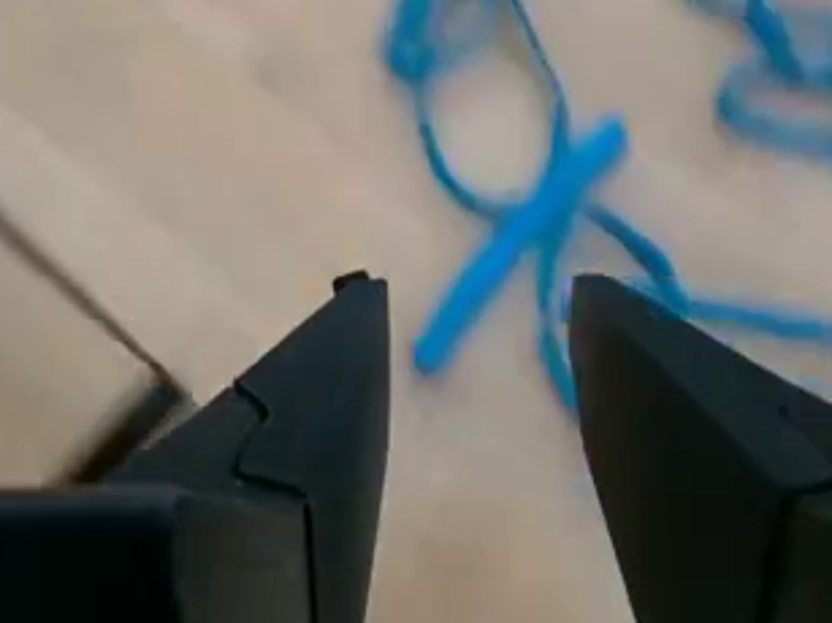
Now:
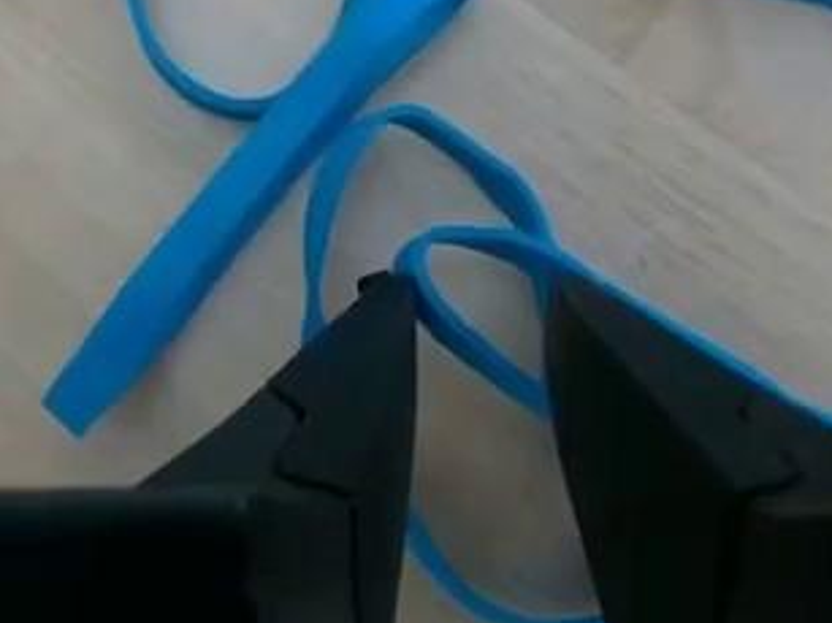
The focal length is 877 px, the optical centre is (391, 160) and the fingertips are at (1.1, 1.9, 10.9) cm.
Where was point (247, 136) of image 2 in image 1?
[508, 223]
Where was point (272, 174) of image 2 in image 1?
[522, 244]
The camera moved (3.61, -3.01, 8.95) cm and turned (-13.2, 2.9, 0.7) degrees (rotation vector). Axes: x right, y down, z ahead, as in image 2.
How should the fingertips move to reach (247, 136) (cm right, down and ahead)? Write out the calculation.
Same point in image 1: (508, 223)
Lens distortion: small
Corrected for the turn = (508, 223) rotated by (13.2, -2.9, -0.7) degrees = (463, 19)
Disparity in x = 463 − 247 = 216 px
Pixels from centre = 463 − 391 = 72 px
Depth = (focal length × move right − pixels from centre × move ahead) / disparity = (877 × 3.61 − 72 × 8.95) / 216 = (3165.97 − 644.4) / 216 = 2521.57 / 216 = 11.7 cm
Right of the camera = (x − centre x) × depth / focal length = (247 − 391) × 11.7 / 877 = -1.9 cm
Down from the camera = (y − centre y) × depth / focal length = (136 − 160) × 11.7 / 877 = -0.3 cm
Offset = (right, down, depth) − fingertips = (-1.9, -0.3, 11.7) − (1.1, 1.9, 10.9) = (-3.0, -2.2, 0.8) cm
Would closing now pinch that exact spot? maybe
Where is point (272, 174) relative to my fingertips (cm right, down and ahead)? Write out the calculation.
Same point in image 1: (522, 244)
Lens distortion: small
Corrected for the turn = (522, 244) rotated by (13.2, -2.9, -0.7) degrees = (477, 40)
Disparity in x = 477 − 272 = 205 px
Pixels from centre = 477 − 391 = 86 px
Depth = (focal length × move right − pixels from centre × move ahead) / disparity = (877 × 3.61 − 86 × 8.95) / 205 = (3165.97 − 769.7) / 205 = 2396.27 / 205 = 11.7 cm
Right of the camera = (x − centre x) × depth / focal length = (272 − 391) × 11.7 / 877 = -1.6 cm
Down from the camera = (y − centre y) × depth / focal length = (174 − 160) × 11.7 / 877 = 0.2 cm
Offset = (right, down, depth) − fingertips = (-1.6, 0.2, 11.7) − (1.1, 1.9, 10.9) = (-2.7, -1.7, 0.8) cm
Would closing now pinch that exact spot? maybe
